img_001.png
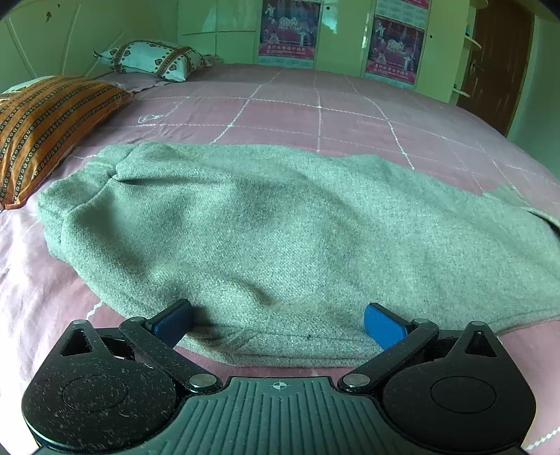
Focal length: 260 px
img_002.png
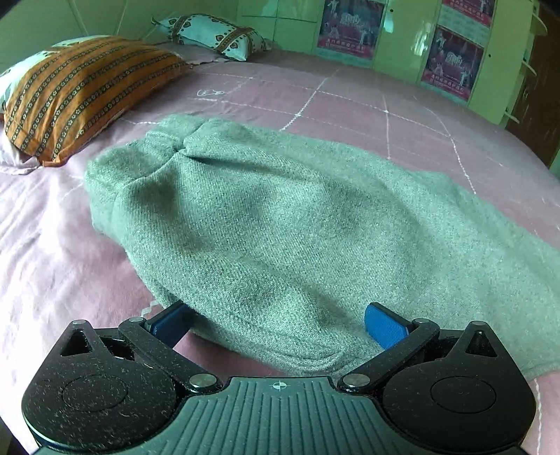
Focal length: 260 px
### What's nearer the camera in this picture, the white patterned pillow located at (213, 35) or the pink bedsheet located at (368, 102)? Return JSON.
{"value": "pink bedsheet"}

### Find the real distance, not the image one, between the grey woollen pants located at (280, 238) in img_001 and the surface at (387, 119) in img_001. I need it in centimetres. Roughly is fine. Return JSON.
{"value_cm": 51}

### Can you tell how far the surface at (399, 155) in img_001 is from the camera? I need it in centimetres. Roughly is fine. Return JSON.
{"value_cm": 39}

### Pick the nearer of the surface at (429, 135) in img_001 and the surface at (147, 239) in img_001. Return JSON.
{"value": "surface at (147, 239) in img_001"}

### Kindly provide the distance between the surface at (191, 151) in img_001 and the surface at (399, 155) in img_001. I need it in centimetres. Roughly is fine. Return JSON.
{"value_cm": 32}

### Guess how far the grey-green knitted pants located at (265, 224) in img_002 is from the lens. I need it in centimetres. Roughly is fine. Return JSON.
{"value_cm": 18}

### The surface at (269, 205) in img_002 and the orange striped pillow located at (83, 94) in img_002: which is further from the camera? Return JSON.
{"value": "orange striped pillow located at (83, 94) in img_002"}

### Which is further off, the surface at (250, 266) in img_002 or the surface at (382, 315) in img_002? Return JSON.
{"value": "surface at (250, 266) in img_002"}

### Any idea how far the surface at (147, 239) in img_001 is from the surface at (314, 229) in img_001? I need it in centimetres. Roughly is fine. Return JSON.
{"value_cm": 13}

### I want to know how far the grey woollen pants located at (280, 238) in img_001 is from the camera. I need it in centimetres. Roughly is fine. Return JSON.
{"value_cm": 20}

